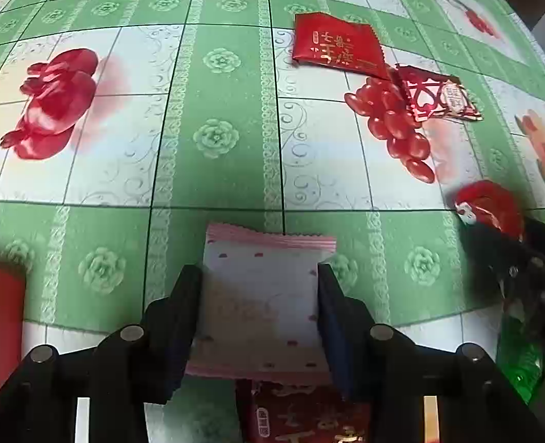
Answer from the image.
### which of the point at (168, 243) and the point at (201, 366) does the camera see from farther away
point at (168, 243)

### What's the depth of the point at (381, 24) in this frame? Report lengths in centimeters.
22.2

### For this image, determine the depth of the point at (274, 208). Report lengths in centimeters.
14.8

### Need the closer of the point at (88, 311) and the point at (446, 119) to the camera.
point at (88, 311)

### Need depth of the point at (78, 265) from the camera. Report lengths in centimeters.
12.3

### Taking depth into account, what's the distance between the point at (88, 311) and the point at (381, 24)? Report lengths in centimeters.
29.1

